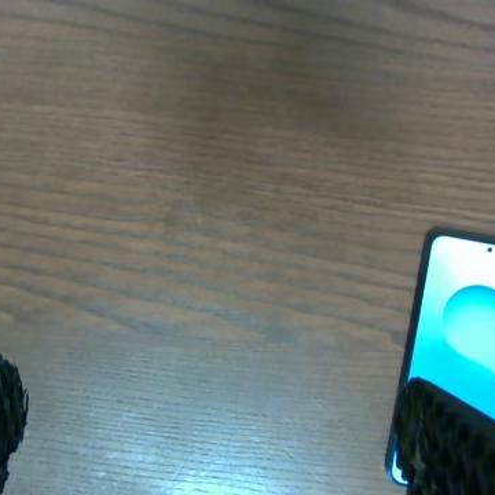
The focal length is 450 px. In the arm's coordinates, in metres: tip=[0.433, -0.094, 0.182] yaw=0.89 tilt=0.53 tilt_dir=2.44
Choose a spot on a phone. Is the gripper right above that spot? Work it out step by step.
Phone: pixel (483, 279)
Going straight down, the gripper lands at: (204, 322)
Error right in the image ~ 0.173 m
Error up in the image ~ 0.028 m
Image right, in the arm's axes = (cos(yaw), sin(yaw)) = (cos(0.89), sin(0.89)) = (0.629, 0.777)
Image up, in the arm's axes = (-sin(yaw), cos(yaw)) = (-0.777, 0.629)
Move = error right * image right + error up * image up = 0.173 * (0.629, 0.777) + 0.028 * (-0.777, 0.629) = (0.087, 0.152) m
New position = tip + move = (0.433, -0.094) + (0.087, 0.152) = (0.520, 0.058) m
Length of the move = sqrt(0.087**2 + 0.152**2) = 0.175 m
Lined up (within 0.02 m)? 0.175 >= 0.02, so no
